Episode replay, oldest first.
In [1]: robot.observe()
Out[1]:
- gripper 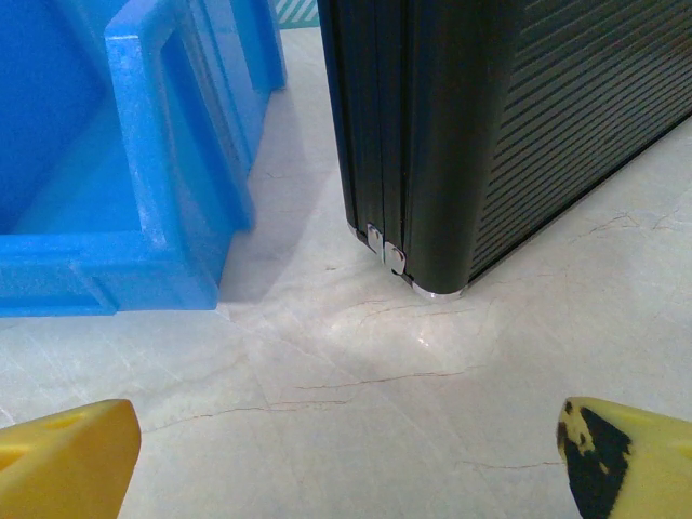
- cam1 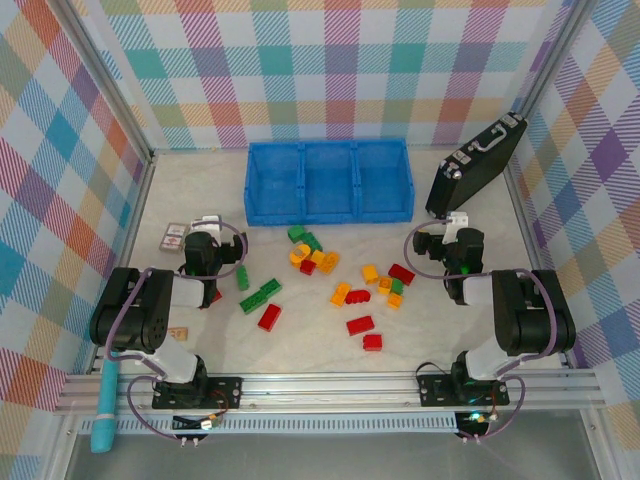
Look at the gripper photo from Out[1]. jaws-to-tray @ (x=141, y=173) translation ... 65mm to the left, then 38mm up, then 63mm forward
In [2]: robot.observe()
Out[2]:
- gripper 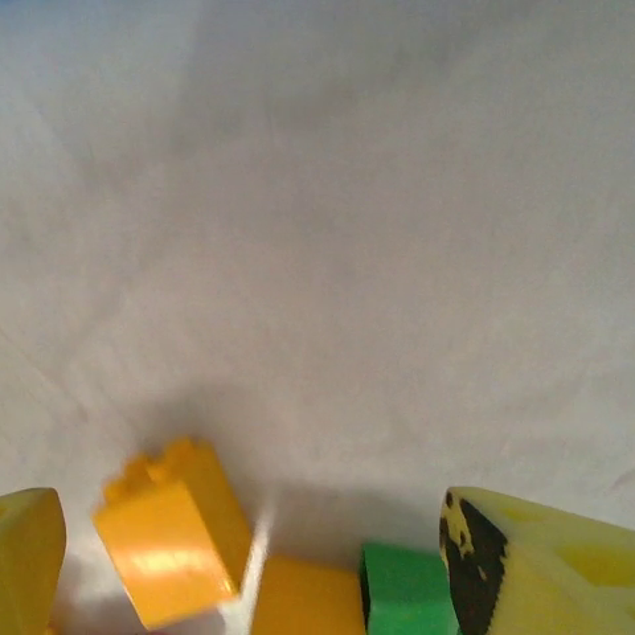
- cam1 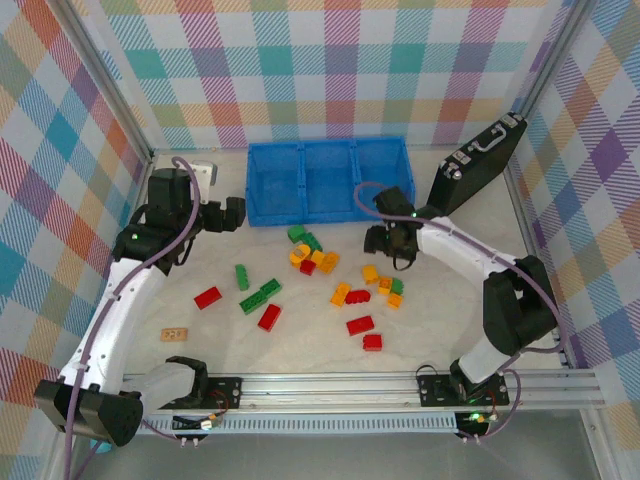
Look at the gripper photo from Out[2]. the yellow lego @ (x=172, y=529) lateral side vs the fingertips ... Left
